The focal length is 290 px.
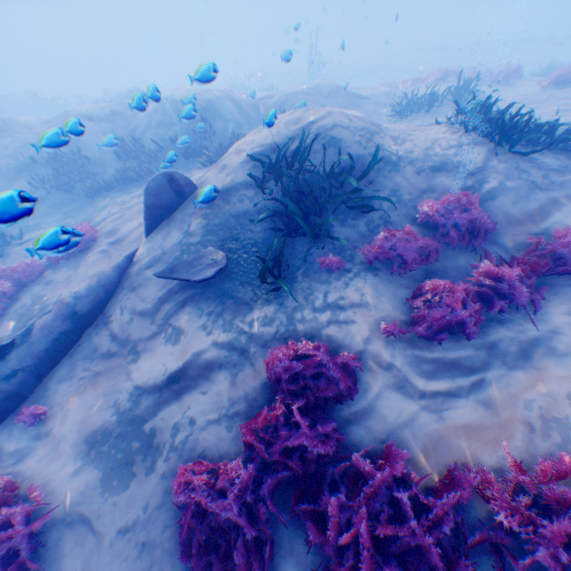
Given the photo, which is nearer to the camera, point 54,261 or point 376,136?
point 376,136

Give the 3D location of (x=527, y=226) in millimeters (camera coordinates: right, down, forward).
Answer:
(4719, -1156, 5562)

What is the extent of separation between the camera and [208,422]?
4.42 m

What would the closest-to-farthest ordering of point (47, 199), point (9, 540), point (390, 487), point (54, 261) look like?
1. point (390, 487)
2. point (9, 540)
3. point (54, 261)
4. point (47, 199)

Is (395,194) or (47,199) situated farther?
(47,199)

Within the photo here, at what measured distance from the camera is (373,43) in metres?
54.1

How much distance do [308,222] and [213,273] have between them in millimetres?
2301

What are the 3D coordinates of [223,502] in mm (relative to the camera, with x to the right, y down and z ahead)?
(-777, 2723, 3578)

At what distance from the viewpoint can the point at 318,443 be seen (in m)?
3.51

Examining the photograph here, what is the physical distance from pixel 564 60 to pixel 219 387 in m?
37.9

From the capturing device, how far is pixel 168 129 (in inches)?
512

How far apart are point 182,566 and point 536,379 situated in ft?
17.4

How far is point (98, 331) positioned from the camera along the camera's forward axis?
6109 millimetres

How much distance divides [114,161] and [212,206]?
979cm

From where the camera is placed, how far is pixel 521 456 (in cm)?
339

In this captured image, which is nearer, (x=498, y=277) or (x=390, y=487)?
(x=390, y=487)

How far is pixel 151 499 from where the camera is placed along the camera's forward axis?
4172 mm

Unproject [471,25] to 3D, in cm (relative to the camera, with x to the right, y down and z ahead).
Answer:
(3810, -5326, 5847)

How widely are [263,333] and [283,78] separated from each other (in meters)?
42.0

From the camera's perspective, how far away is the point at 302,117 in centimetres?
757

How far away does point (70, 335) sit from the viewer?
6016mm

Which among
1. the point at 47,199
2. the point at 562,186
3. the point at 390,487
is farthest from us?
the point at 47,199

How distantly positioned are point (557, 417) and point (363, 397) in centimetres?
229
